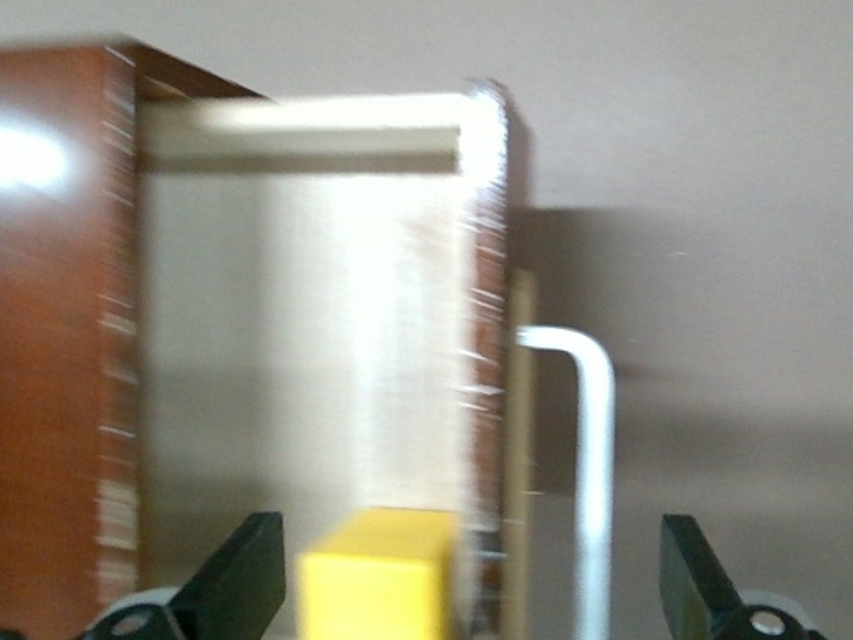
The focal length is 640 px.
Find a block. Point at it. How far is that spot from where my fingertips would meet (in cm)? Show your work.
Where the fingertips would meet: pixel (474, 529), depth ≈ 16.4 cm
Block: pixel (376, 611), depth ≈ 22.5 cm
Forward = object depth - fingertip depth = 22.5 - 16.4 = 6.1 cm
Right of the fingertips ≈ -3.8 cm
Down from the fingertips ≈ 5.2 cm
Straight-line distance = √(forward² + right² + down²) = √(6.1² + (-3.8)² + 5.2²) = 8.9 cm
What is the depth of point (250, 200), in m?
0.266
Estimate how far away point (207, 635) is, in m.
0.115
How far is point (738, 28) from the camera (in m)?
0.354
